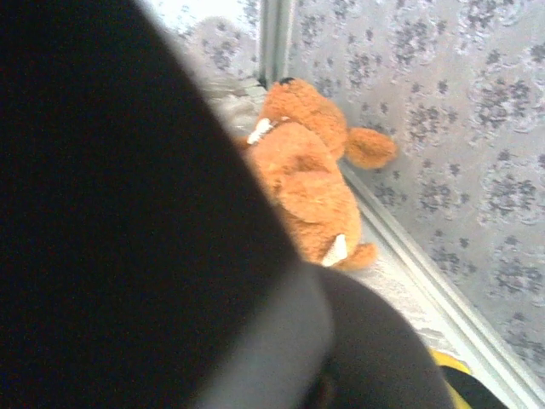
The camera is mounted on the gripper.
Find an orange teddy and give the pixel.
[306, 175]
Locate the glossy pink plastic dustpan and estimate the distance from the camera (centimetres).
Not in view.
